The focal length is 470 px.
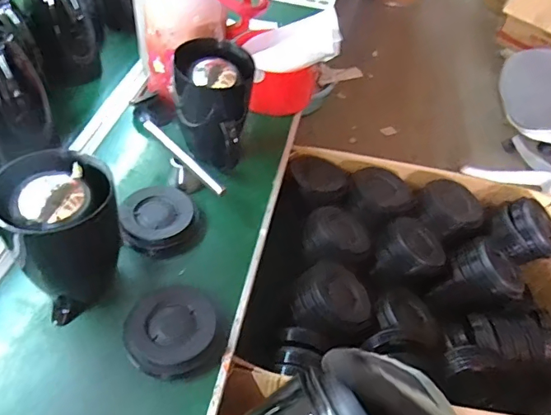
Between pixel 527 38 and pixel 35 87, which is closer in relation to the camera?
pixel 35 87

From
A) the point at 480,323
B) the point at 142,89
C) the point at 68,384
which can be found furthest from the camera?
the point at 142,89

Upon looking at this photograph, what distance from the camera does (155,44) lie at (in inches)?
34.36

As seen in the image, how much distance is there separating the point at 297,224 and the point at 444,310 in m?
0.316

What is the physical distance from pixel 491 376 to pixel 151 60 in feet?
2.671

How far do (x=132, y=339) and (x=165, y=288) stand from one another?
0.287ft

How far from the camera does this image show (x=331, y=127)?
2.314 m

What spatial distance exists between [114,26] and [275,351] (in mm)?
916

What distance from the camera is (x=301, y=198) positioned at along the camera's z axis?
850mm

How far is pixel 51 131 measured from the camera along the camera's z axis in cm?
82.2

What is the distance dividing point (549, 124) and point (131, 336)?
1.629 metres

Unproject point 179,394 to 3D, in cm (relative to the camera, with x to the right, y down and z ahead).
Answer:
(-11.8, 22.8, 57.4)

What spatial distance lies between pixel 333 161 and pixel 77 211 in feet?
1.816

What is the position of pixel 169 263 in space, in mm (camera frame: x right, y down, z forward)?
(-155, 82, 688)

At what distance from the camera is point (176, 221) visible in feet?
2.388

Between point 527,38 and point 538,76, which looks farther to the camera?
point 527,38

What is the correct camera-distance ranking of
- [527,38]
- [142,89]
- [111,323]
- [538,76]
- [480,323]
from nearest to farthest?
[111,323] < [480,323] < [142,89] < [538,76] < [527,38]

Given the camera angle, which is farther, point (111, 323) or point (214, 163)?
point (214, 163)

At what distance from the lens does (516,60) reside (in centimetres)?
166.9

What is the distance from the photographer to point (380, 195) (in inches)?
35.43

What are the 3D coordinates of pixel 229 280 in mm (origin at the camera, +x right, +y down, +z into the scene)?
(-67, 105, 680)

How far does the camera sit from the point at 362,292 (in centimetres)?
78.0

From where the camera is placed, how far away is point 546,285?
98.2 cm
